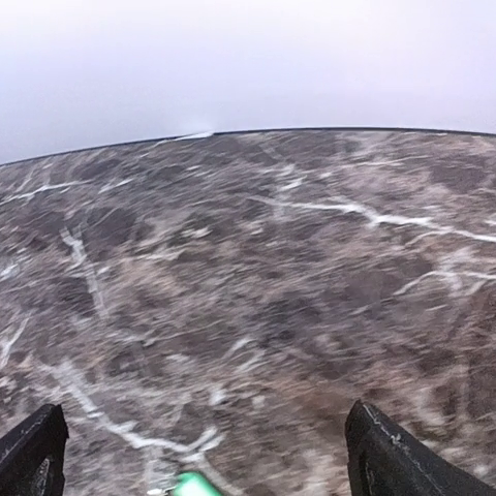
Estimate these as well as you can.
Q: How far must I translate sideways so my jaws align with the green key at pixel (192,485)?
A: left: 0.4in
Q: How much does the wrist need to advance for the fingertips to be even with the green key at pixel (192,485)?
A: approx. 2.1in
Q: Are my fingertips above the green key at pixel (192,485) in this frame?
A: yes
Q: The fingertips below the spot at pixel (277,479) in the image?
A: no
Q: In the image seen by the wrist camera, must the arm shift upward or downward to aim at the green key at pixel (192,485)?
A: down
